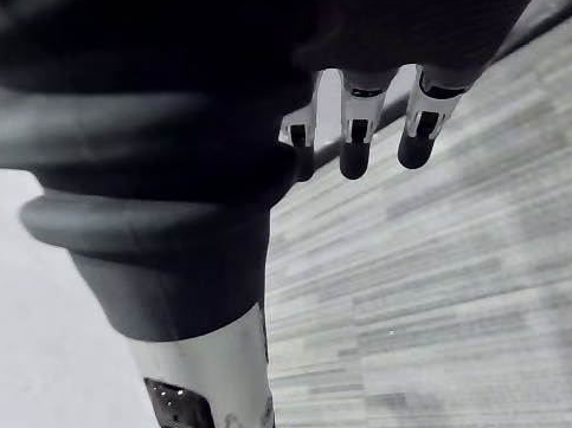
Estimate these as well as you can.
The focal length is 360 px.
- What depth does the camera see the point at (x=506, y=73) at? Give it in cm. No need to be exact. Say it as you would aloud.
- Sixty-eight centimetres
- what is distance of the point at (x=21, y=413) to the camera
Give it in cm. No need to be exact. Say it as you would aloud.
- Seventy-two centimetres
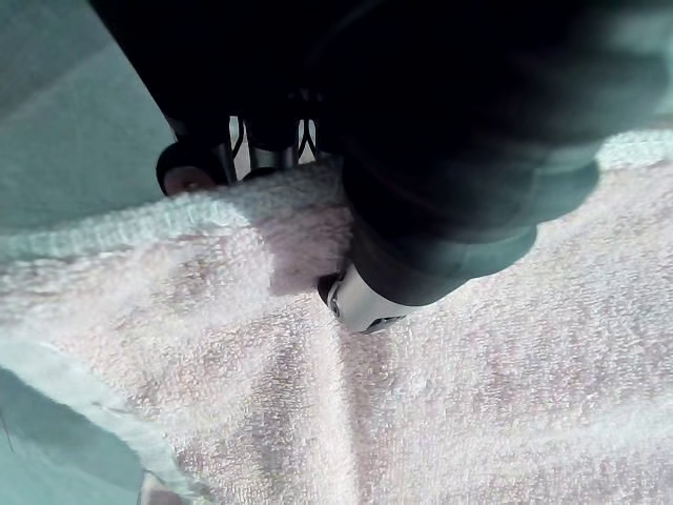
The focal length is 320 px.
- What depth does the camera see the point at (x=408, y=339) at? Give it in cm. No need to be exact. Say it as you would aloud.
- Thirteen centimetres
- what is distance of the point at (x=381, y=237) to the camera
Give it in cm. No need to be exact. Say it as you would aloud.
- Seven centimetres
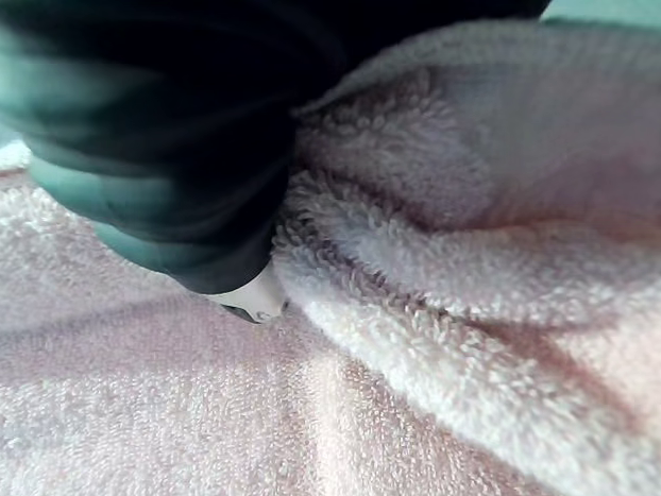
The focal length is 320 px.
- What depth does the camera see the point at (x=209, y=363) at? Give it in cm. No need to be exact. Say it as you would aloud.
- Thirteen centimetres
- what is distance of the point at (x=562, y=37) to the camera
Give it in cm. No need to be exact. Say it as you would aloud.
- Nine centimetres
